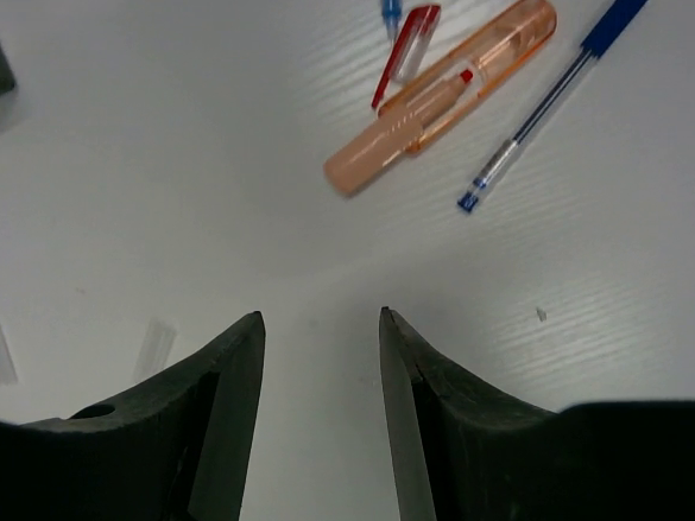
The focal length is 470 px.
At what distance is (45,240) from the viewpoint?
26.8 cm

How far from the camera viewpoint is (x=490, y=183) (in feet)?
0.74

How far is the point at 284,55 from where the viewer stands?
8.98 inches

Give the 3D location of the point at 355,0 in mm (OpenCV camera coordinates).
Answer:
(4, -122, 218)

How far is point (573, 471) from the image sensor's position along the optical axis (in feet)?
0.10

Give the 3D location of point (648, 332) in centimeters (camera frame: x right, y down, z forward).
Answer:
(14.5, 3.5, 22.7)

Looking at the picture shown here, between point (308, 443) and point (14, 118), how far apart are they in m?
0.25

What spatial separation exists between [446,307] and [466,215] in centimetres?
4.8

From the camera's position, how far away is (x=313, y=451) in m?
0.27

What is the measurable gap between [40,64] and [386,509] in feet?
1.03

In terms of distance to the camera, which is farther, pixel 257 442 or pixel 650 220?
pixel 257 442

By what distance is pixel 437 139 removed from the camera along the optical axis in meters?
0.22

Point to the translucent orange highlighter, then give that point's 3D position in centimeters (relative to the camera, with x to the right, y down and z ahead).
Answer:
[440, 95], at (4.1, -7.4, 21.1)

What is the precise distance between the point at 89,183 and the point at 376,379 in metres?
0.19

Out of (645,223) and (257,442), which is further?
(257,442)

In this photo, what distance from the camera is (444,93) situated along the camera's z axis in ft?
0.69

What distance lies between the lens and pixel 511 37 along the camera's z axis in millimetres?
203

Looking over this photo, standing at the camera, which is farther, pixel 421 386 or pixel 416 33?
pixel 416 33
